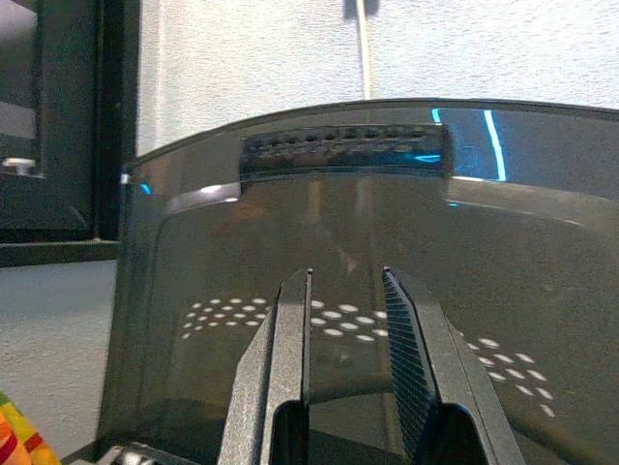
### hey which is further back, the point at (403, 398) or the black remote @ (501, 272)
no black remote in view

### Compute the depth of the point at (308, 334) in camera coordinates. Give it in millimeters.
approximately 80 mm

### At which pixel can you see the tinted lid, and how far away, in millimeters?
(387, 243), 256 mm

